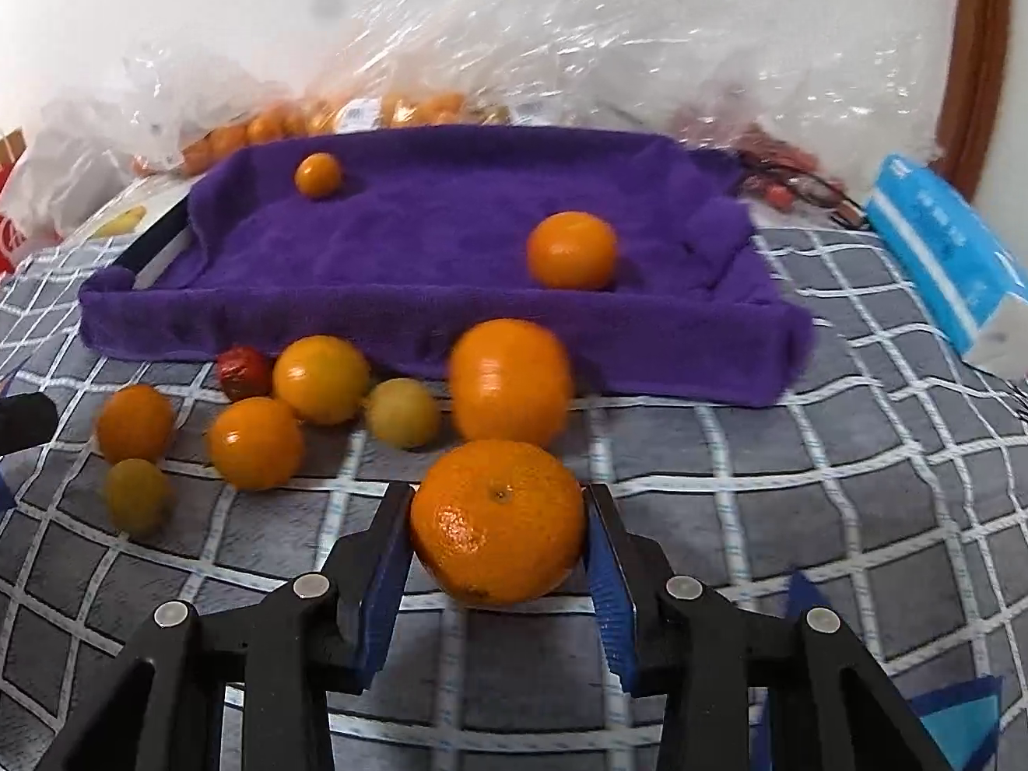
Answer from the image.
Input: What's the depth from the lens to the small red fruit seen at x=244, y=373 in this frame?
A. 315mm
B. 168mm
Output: B
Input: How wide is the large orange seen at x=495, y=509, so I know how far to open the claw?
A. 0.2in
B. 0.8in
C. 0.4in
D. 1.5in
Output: D
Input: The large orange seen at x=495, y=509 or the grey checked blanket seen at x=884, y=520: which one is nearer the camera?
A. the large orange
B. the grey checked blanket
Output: A
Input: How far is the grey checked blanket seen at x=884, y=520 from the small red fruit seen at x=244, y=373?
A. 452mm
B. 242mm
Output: B
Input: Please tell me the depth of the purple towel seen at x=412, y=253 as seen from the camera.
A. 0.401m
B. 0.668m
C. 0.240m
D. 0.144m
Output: C
